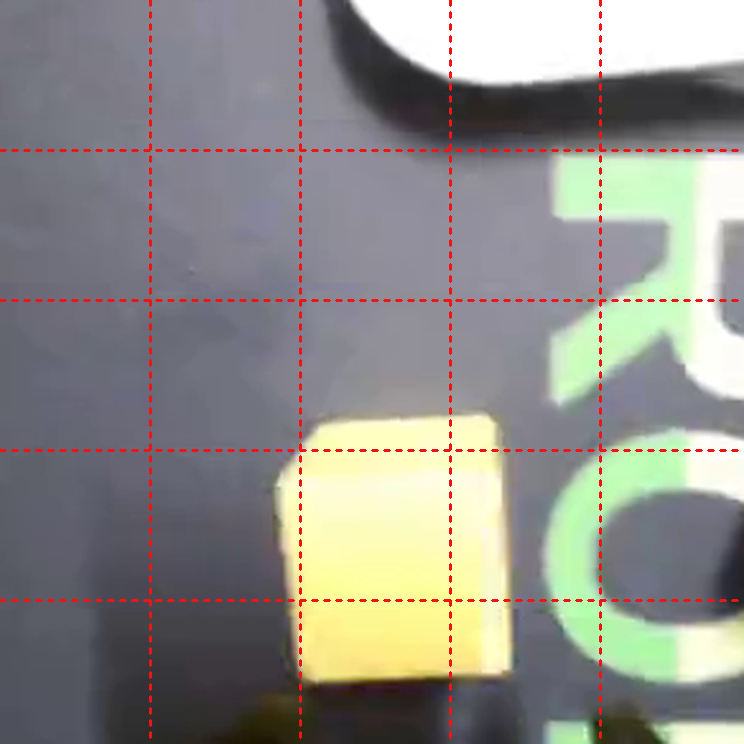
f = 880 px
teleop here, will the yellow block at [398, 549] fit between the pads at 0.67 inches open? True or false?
false

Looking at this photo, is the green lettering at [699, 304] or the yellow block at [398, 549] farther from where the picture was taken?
Probably the green lettering.

